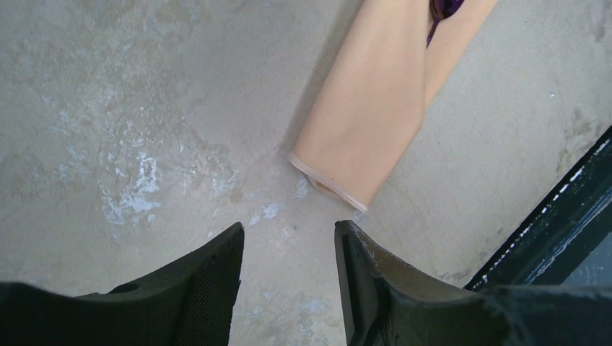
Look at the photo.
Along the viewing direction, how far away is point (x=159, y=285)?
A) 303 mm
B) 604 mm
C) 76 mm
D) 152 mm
C
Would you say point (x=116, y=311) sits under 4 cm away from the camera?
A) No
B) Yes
A
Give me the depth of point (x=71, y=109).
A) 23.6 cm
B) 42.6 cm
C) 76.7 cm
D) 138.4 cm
A
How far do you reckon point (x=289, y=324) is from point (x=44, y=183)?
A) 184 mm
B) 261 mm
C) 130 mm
B
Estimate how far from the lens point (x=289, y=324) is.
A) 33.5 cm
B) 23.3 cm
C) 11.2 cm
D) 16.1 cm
A
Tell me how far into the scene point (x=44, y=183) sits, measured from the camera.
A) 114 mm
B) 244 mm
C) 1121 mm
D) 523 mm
B
